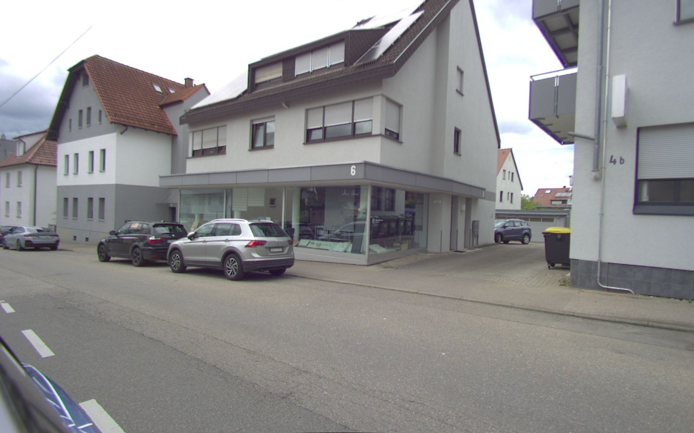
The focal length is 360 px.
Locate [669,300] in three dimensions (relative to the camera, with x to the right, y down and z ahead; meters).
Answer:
(6.38, 1.61, 7.01)

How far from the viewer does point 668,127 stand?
24.3 ft

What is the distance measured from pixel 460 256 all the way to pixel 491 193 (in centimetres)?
799

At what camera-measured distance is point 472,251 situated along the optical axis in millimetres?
17274

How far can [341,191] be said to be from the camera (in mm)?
13494

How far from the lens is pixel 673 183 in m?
7.38

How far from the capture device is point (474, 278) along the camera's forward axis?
970 centimetres

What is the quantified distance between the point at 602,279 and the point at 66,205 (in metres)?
34.1

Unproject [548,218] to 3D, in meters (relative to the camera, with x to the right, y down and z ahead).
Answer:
(16.58, 0.23, 28.88)

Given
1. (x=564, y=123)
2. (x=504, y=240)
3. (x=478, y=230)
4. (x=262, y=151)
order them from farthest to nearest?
(x=504, y=240) → (x=478, y=230) → (x=262, y=151) → (x=564, y=123)

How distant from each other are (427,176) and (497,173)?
10870 mm

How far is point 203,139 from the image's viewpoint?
1934 centimetres

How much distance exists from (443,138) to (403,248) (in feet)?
16.8

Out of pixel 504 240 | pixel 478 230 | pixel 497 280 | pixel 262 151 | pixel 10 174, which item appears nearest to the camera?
pixel 497 280

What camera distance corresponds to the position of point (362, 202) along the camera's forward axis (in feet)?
42.8

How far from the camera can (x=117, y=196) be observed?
925 inches

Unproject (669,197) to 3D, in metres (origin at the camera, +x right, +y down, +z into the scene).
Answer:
(6.76, -0.35, 7.43)

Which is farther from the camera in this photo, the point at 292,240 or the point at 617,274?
the point at 292,240

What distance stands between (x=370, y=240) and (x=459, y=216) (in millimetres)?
6999

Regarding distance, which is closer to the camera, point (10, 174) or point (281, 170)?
point (281, 170)

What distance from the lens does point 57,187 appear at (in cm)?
3481

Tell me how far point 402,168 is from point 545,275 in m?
5.80

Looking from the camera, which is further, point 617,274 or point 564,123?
point 564,123
